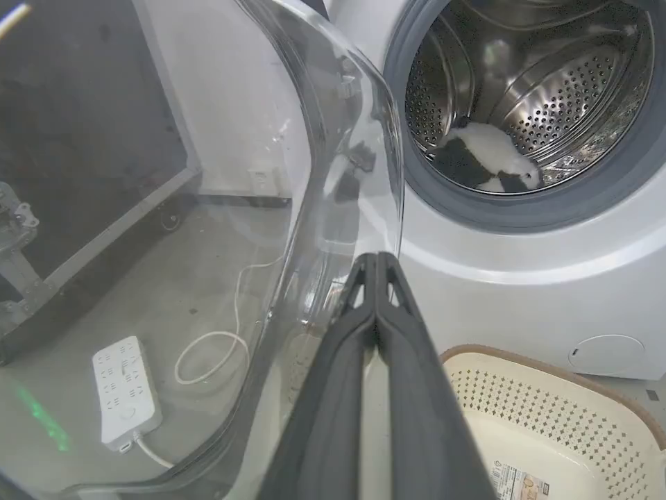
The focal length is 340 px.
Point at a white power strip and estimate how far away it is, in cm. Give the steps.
Location: (123, 385)
Edge pixels: (99, 401), (152, 388)
Apparent span = √((152 - 99)² + (401 - 388)²) = 55 px
Physical span ≈ 10.0 cm
Distance from the camera = focal length × physical span / apparent span = 340 × 10.0 / 55 = 61.8 cm
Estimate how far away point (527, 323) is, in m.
0.546
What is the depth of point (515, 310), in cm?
53.2
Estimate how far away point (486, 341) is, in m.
0.588
